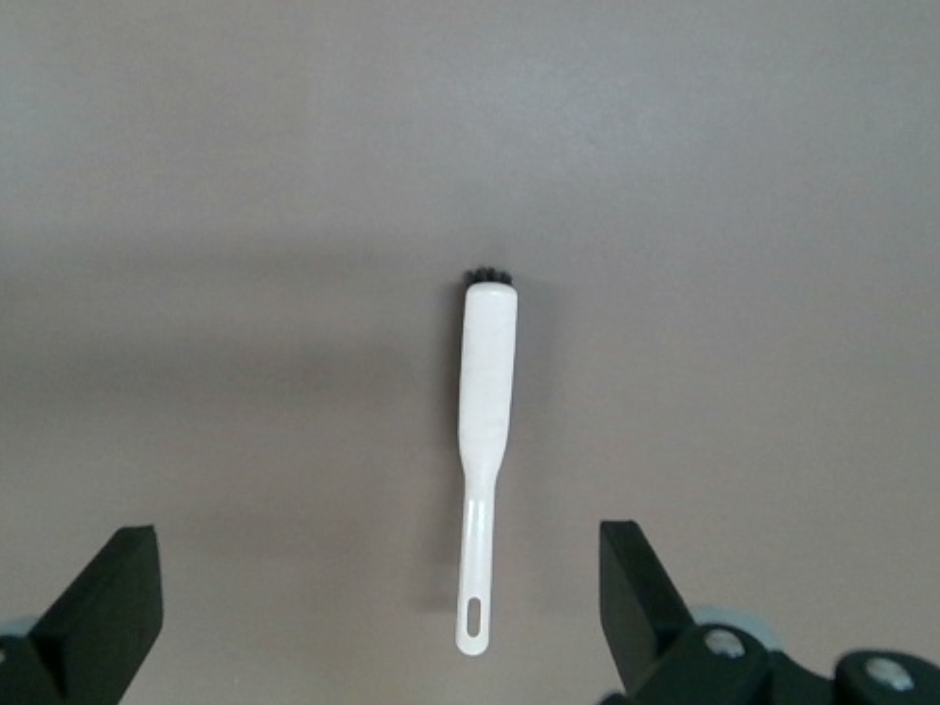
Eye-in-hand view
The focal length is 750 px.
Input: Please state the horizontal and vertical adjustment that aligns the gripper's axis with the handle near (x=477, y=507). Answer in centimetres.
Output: right by 5.1 and down by 16.9
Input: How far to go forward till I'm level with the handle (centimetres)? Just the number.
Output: 38.1
